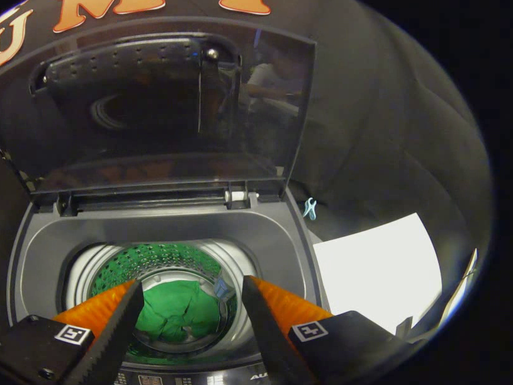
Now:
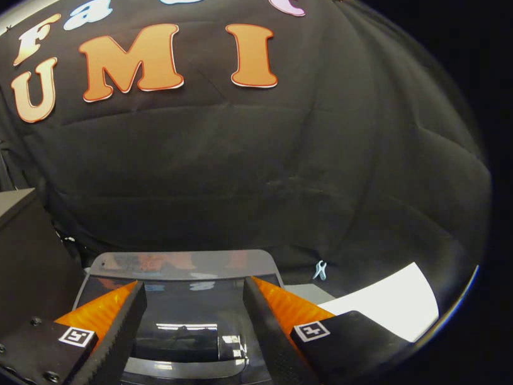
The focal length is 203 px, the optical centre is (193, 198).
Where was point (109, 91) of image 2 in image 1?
[81, 19]
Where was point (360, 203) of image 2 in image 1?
[355, 143]
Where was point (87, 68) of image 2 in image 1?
[61, 8]
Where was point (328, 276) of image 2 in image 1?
[318, 216]
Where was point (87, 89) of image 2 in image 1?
[57, 22]
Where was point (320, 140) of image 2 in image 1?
[315, 69]
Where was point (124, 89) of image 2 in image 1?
[98, 15]
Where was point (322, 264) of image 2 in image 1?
[312, 202]
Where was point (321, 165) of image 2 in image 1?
[316, 94]
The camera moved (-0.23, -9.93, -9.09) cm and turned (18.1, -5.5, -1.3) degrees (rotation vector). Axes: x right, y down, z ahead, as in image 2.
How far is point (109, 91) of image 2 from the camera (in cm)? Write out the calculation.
Same point in image 1: (81, 19)
Lens distortion: too large to triangulate
Depth by eye ≈ 59.4 cm
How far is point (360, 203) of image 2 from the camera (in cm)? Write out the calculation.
Same point in image 1: (355, 143)
Lens distortion: too large to triangulate
Depth by eye ≈ 77.3 cm
